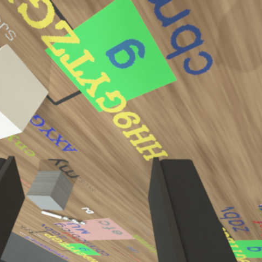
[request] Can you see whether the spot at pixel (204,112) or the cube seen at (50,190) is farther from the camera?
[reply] The cube seen at (50,190)
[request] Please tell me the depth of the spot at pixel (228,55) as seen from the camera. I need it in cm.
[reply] Around 9.9 centimeters
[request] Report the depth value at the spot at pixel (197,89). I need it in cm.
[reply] Around 11.4 centimeters
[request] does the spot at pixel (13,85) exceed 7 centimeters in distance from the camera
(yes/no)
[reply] Yes
